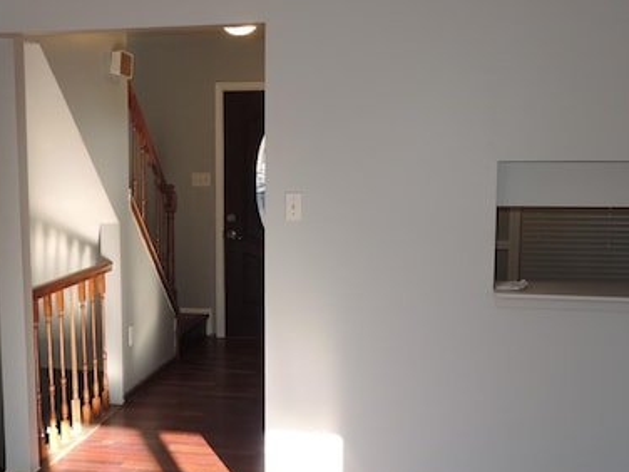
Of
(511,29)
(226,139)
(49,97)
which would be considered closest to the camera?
(511,29)

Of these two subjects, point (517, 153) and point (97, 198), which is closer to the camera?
point (517, 153)

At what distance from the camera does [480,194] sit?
135 inches

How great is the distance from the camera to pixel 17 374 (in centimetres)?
394

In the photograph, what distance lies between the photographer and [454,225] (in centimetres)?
344

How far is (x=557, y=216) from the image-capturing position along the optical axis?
3.74 m

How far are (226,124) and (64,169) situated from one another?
2.47m

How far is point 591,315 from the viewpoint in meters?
3.40

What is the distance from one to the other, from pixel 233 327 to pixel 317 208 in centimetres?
397

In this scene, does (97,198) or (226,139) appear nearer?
(97,198)

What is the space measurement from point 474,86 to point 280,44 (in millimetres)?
749

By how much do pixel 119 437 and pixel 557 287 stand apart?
238cm

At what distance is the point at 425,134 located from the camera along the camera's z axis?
11.2 ft

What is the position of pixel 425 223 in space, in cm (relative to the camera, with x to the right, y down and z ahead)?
(43, -5, 345)

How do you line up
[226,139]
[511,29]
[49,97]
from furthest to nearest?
[226,139] > [49,97] > [511,29]

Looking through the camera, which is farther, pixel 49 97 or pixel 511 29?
pixel 49 97

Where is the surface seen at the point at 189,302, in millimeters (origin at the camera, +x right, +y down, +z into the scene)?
(-1041, 552, 7351)

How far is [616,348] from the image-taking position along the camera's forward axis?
340 cm

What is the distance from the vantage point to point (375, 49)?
341cm

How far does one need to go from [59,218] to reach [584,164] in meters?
2.82

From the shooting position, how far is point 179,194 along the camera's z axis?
23.8ft

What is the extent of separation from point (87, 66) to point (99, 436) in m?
2.01

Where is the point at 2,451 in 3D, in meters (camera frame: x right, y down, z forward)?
(-1.92, 1.32, 5.30)
